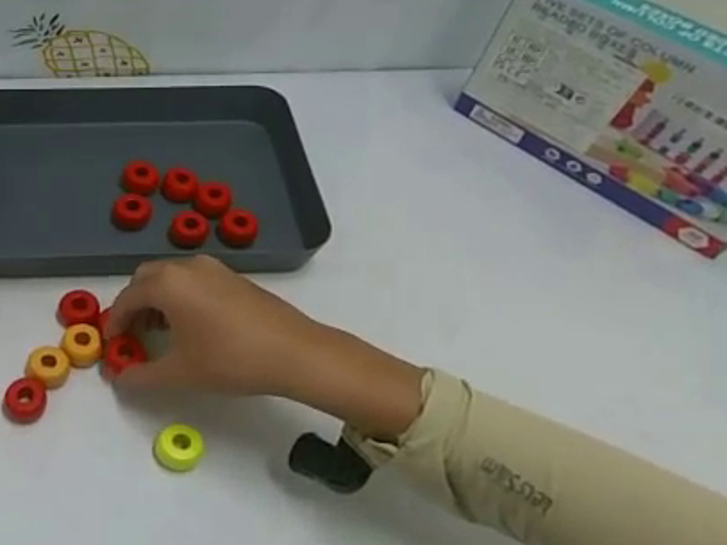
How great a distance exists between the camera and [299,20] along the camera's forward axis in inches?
27.41

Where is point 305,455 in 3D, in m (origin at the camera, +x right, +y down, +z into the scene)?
(-0.034, 0.113, 0.504)

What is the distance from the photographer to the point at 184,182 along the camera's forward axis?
24.66 inches

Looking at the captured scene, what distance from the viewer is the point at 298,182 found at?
0.654 metres

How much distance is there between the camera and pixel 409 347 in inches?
25.09

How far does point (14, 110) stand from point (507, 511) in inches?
17.94

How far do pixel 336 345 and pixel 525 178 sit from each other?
13.29 inches

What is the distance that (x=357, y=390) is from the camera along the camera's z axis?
0.455 metres

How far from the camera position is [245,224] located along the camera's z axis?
62.0 cm

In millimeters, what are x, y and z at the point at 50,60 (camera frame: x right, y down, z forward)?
(-257, -200, 662)

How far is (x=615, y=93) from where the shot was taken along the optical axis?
68.8cm

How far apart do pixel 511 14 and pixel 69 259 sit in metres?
0.402

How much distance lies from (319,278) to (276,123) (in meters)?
0.145

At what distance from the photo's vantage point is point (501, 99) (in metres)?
0.755

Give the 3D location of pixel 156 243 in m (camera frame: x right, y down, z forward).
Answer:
(-0.146, -0.018, 0.612)

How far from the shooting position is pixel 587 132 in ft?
2.395

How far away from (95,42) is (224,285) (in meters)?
0.321
